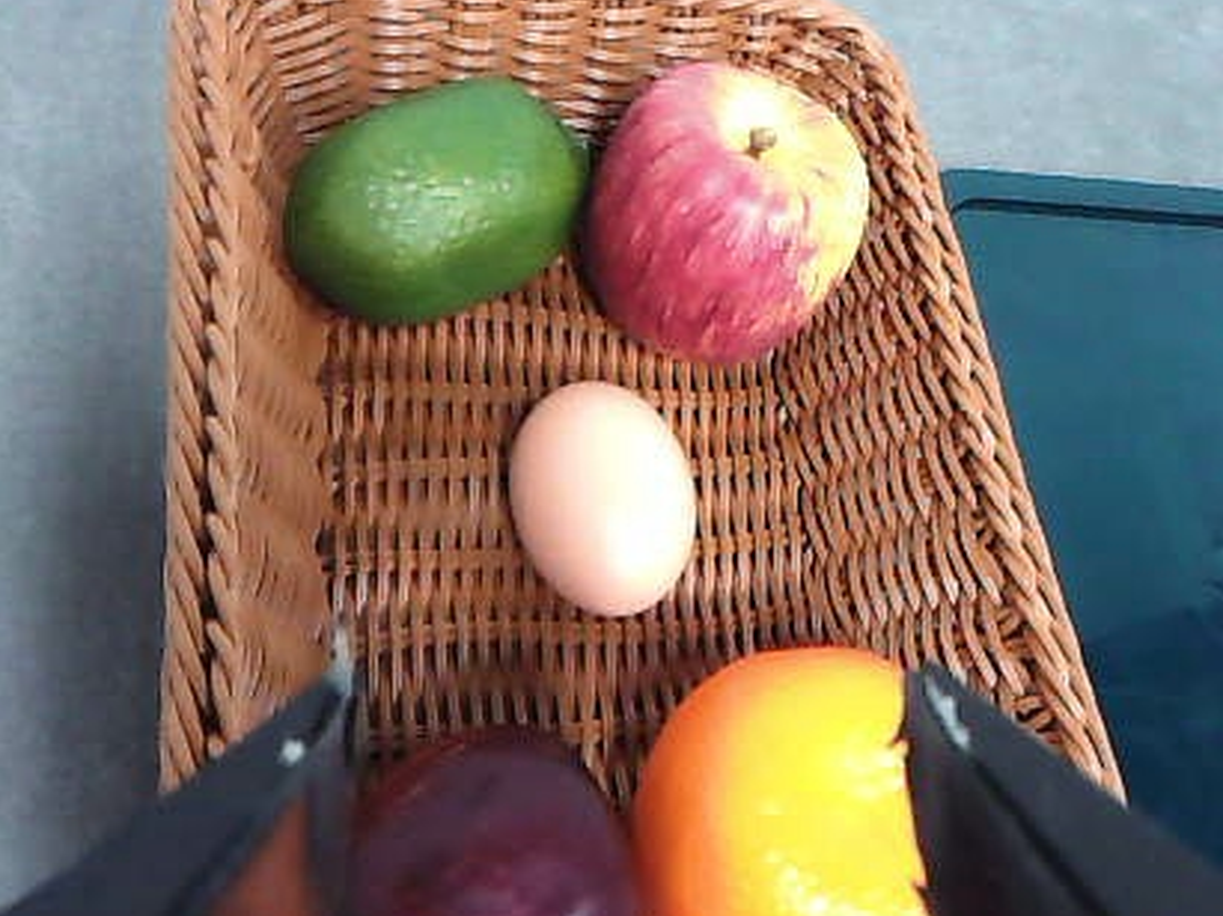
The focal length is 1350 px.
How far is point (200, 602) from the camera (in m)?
0.258
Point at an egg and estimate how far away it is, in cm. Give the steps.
Pixel: (602, 504)
Opposite edges: (602, 382), (602, 614)
Size in pixels = 614 - 382 = 232 px
Real size ≈ 5.7 cm
Distance from the camera = focal length × real size / size in pixels = 1350 × 5.7 / 232 = 33.2 cm
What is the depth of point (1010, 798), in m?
0.099
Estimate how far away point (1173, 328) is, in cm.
45.8
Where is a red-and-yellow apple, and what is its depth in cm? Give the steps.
Pixel: (730, 206)
Opposite edges: (657, 347), (787, 86)
Size in pixels = √((787 - 657)² + (347 - 86)²) = 292 px
Real size ≈ 7.6 cm
Distance from the camera = focal length × real size / size in pixels = 1350 × 7.6 / 292 = 35.1 cm
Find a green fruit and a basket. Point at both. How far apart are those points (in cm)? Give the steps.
Green fruit: at (438, 200), depth ≈ 31.8 cm
Basket: at (340, 447), depth ≈ 33.7 cm
Gap across the image ≈ 6.5 cm
Depth gap = 33.7 - 31.8 = 1.9 cm
Total distance = √(gap across the image² + depth gap²) = √(6.5² + 1.9²) = 6.8 cm
